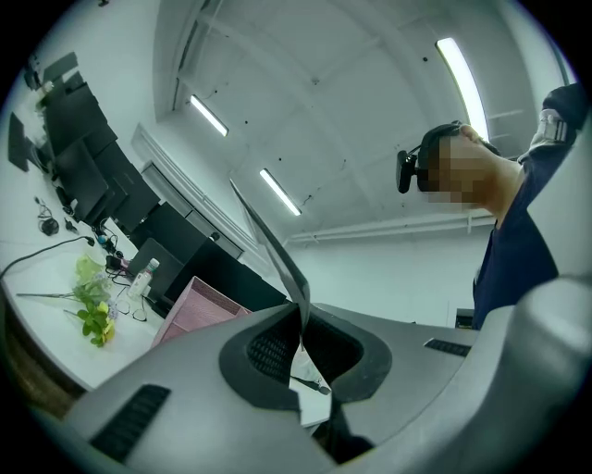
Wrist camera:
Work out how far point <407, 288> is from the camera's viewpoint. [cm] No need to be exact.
I'd say 155 centimeters.
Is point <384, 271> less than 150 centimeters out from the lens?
No
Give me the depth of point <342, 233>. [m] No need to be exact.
Estimated at 2.69 meters.
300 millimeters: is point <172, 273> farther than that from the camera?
Yes
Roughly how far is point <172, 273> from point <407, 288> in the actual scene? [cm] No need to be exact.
Looks like 240 centimeters.
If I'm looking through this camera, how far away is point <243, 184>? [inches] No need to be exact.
It's roughly 132 inches from the lens.
